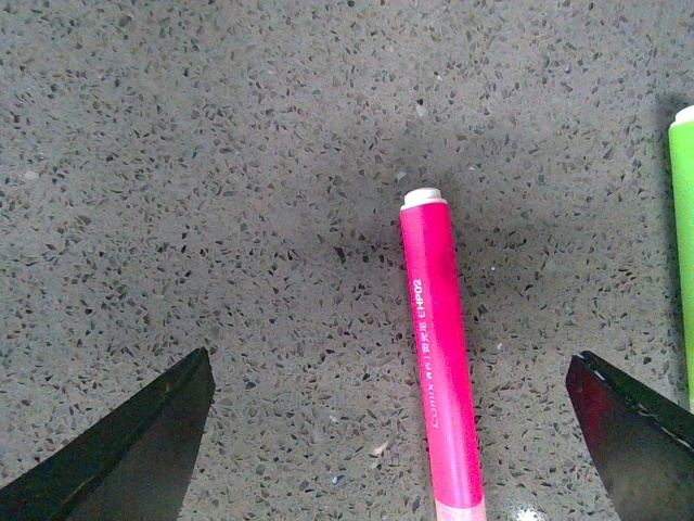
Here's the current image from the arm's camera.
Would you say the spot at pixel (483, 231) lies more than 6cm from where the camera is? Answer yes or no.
yes
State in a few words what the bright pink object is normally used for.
highlighting or marking text
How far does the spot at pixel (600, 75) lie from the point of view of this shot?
14.7cm
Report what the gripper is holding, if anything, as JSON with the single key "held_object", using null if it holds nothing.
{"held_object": null}
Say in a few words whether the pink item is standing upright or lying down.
lying down
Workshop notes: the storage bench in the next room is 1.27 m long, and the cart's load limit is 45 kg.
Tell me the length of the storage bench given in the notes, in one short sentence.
The storage bench is 1.27 m long.
